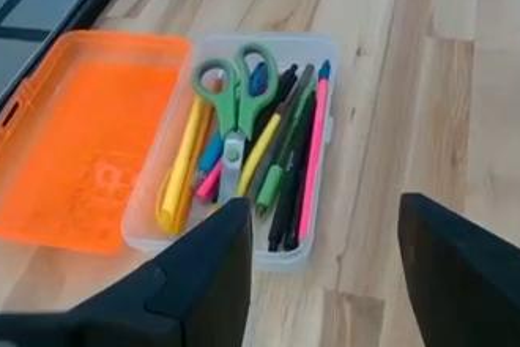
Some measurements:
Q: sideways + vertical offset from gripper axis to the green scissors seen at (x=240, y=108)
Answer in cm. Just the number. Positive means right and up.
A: [-4.7, -6.9]
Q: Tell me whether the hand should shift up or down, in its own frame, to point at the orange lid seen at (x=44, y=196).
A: down
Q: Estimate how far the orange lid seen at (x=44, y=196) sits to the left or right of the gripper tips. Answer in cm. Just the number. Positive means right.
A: -20.7
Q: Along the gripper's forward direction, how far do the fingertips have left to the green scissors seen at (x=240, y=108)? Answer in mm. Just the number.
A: 302
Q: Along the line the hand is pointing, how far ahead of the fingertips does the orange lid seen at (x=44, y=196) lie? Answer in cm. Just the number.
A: 27.6
